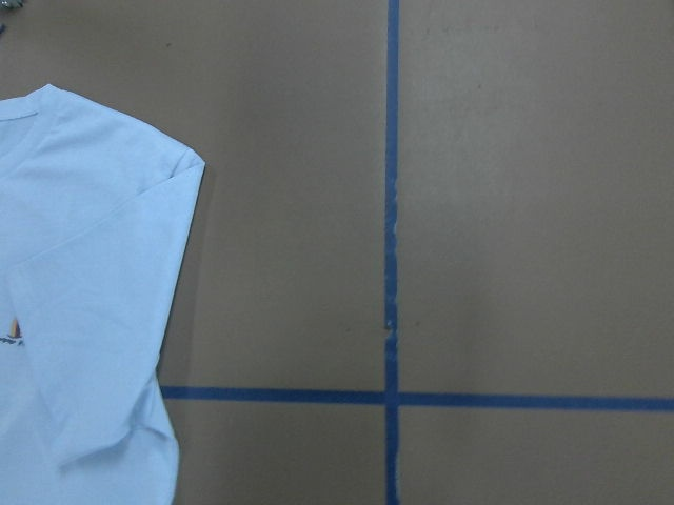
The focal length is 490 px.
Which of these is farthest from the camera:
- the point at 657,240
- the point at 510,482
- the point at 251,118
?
the point at 251,118

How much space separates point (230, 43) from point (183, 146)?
112 millimetres

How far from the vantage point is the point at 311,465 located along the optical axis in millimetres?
368

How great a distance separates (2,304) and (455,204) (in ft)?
1.319

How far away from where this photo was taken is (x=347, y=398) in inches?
14.81

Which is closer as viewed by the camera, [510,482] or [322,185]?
[510,482]

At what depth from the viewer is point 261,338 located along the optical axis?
394 mm

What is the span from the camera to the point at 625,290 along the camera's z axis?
1.222 feet

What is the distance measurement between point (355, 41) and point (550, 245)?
0.822 feet

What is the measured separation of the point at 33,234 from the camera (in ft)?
1.443

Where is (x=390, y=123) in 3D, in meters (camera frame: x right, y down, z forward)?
(0.045, -0.112, 0.426)

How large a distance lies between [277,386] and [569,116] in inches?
12.95

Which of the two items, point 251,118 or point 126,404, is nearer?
point 126,404

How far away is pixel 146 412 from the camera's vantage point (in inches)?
15.27

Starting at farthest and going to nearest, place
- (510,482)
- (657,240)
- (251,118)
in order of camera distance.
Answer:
(251,118) → (657,240) → (510,482)

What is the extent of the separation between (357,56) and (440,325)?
253 mm

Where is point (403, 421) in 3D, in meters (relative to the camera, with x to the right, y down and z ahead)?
(0.049, 0.129, 0.368)

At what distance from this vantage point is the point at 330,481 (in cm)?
36.4

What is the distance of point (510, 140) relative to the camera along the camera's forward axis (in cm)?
41.1

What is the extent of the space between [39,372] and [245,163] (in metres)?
0.247

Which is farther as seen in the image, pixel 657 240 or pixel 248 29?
pixel 248 29

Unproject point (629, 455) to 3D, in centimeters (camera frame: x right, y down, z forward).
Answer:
(20.8, 14.6, 34.6)

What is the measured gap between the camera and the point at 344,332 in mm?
388
